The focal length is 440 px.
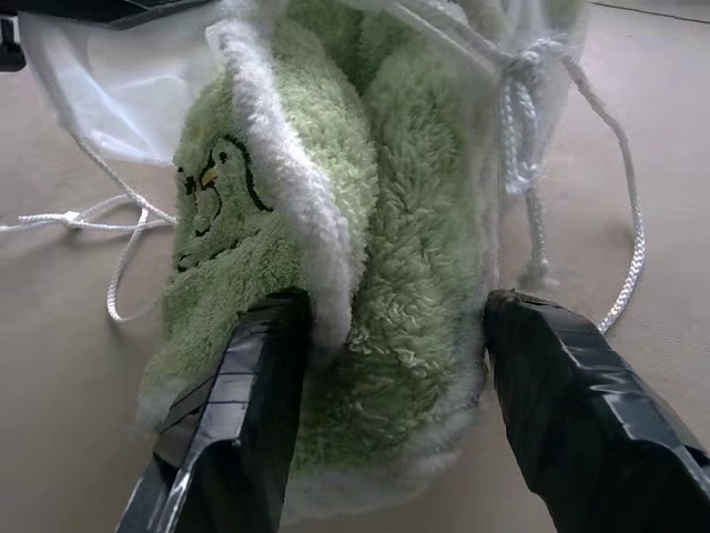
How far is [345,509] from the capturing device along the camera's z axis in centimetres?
8.9

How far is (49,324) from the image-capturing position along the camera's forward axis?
0.592 feet

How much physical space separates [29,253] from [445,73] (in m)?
0.21

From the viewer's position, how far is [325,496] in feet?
0.29

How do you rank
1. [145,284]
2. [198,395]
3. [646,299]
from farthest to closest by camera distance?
[145,284] > [646,299] > [198,395]

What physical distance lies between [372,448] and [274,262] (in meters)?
0.04

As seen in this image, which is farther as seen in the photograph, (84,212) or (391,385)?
(84,212)

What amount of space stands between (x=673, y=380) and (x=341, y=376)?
0.09m

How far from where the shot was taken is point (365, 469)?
0.278 ft

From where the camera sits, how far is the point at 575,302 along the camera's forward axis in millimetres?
130

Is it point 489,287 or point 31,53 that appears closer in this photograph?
point 489,287

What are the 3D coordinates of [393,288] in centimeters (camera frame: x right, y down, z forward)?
(0.8, 0.4, 8.6)

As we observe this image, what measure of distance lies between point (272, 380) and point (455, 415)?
0.04m

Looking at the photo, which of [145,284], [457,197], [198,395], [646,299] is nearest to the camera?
[198,395]

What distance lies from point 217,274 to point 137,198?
0.11 m

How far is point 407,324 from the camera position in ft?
0.28

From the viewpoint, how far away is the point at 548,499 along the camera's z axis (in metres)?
0.07

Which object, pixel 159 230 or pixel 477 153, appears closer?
pixel 477 153

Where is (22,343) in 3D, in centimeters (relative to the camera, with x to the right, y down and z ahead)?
(-13.5, 3.2, 17.9)

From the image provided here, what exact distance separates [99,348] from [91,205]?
7.8 cm

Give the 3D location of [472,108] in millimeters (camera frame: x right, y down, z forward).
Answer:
(25, -32, 89)

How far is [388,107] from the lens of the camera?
0.09m

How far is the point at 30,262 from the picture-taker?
0.20 metres
